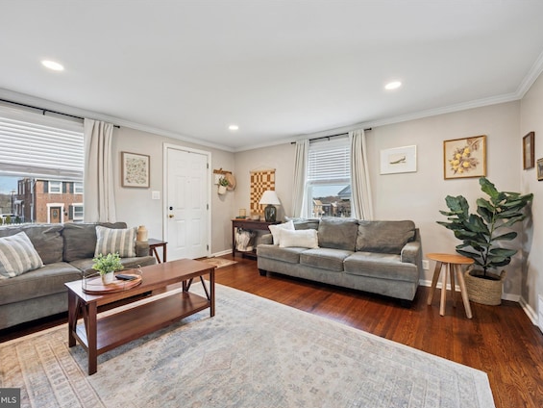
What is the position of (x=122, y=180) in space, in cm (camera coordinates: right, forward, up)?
(-228, 361, 36)

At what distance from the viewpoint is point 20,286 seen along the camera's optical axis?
6.59 ft

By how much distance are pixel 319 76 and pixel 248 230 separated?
335cm

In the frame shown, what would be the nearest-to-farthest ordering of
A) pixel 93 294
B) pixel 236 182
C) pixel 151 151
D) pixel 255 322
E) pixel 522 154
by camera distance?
pixel 93 294 < pixel 255 322 < pixel 522 154 < pixel 151 151 < pixel 236 182

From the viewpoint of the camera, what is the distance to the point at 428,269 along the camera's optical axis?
11.3 ft

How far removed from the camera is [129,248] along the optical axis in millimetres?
2918

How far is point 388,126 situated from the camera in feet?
12.2

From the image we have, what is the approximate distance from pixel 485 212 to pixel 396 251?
1026 mm

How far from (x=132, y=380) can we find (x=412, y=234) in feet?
11.1

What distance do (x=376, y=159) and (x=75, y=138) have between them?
429 cm

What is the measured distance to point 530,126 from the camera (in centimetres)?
262

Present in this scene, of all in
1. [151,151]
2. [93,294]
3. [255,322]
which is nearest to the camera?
[93,294]

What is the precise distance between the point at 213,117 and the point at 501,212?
3.65 m

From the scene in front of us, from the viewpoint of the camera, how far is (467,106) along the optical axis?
3.15 metres

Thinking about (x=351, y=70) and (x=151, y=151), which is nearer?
(x=351, y=70)

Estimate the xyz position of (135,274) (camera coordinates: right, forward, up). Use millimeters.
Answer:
(-1159, 2023, -601)

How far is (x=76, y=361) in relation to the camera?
5.50 ft

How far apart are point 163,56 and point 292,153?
297 centimetres

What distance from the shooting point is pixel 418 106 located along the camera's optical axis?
127 inches

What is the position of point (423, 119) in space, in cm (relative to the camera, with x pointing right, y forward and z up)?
(208, 346, 116)

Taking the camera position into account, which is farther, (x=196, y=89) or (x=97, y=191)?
(x=97, y=191)

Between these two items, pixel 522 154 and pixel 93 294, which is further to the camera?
pixel 522 154

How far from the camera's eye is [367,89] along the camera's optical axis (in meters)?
2.70
